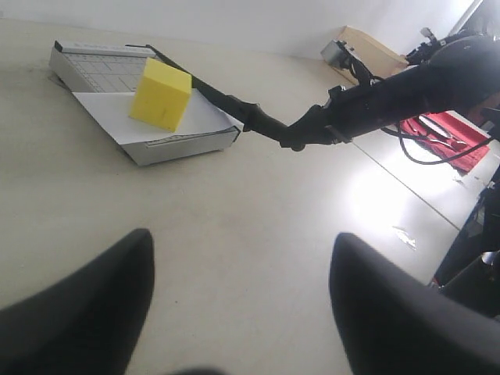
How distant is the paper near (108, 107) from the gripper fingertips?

I estimate 39.8 centimeters.

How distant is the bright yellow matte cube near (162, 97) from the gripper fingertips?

I estimate 37.3 centimeters.

